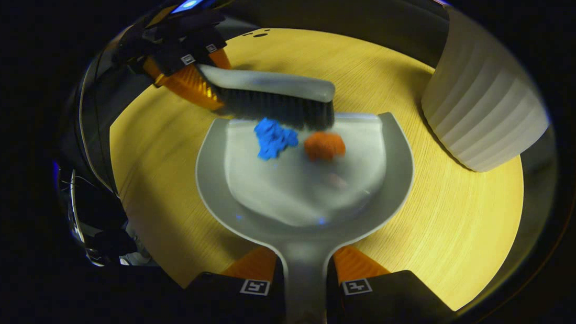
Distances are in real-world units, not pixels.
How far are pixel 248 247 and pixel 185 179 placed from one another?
0.391 feet

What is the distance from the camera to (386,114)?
0.152 meters

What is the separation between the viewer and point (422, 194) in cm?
13.0

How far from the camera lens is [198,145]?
0.199 metres

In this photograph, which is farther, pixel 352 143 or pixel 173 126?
pixel 173 126

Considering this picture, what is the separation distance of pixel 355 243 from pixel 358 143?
110 mm

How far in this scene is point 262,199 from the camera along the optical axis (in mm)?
154

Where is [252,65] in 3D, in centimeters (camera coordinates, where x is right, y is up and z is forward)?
(-7.7, 21.9, 27.9)

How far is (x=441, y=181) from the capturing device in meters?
0.131

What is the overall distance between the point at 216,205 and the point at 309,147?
0.106m

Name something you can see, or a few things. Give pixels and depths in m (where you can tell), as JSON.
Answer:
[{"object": "yellow wooden desk", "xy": [455, 219]}, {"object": "blue paper wad", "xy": [274, 137], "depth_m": 0.172}, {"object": "orange paper wad", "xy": [324, 146], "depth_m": 0.156}, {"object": "white ribbed garbage bin", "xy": [484, 110]}]

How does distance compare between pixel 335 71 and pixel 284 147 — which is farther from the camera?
pixel 335 71

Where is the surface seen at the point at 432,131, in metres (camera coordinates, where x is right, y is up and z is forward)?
(0.194, 0.049, 0.162)

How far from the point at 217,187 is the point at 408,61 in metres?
0.478

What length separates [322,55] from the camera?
26.8cm

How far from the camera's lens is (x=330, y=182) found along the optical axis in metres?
0.148

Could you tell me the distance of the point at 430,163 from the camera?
5.64 inches

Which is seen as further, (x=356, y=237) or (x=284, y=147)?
(x=284, y=147)
